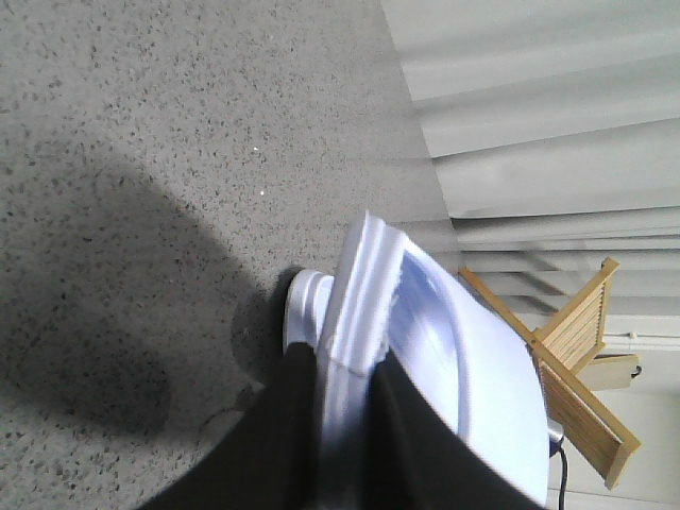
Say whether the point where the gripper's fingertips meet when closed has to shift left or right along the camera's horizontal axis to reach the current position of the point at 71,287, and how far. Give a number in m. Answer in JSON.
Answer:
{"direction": "left", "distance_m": 0.100}

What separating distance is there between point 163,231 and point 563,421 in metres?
1.063

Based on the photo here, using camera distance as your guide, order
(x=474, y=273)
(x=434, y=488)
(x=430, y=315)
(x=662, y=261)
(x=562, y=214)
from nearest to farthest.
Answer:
(x=434, y=488)
(x=430, y=315)
(x=562, y=214)
(x=662, y=261)
(x=474, y=273)

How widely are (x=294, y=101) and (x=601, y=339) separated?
3.763 feet

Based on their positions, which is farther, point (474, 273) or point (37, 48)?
point (474, 273)

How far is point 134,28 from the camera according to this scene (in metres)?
0.231

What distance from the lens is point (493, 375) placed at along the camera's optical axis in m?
0.150

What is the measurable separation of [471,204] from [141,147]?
2.530 ft

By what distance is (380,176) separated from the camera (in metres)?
0.569

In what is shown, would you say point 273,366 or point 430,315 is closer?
point 430,315

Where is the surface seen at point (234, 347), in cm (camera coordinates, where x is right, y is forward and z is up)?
(-6.0, 29.7, -6.5)

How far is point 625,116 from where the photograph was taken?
695 mm

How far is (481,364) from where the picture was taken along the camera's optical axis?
0.482 feet

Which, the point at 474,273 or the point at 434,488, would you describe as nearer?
the point at 434,488

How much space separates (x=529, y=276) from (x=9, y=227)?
1.123 metres

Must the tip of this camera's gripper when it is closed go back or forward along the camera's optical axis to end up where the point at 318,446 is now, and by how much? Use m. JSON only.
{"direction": "back", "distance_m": 0.021}

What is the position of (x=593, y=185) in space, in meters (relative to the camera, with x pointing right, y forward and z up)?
(0.400, 0.835, 0.076)

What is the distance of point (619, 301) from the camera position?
117.8cm

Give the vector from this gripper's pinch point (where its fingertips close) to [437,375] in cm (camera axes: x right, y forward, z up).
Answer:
(3.3, 6.2, -1.5)

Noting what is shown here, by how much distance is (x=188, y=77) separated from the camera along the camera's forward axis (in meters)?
0.266

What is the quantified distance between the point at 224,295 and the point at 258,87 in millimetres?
133

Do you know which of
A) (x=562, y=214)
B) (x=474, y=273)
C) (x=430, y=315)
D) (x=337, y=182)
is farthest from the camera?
(x=474, y=273)

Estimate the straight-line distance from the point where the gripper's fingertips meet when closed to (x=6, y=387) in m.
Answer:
0.124

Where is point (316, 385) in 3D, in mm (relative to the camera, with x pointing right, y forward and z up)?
(-5, 98, -28)

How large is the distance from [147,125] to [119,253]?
5.9 cm

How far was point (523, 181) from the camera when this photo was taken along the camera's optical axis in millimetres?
853

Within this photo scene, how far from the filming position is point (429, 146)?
2.632 ft
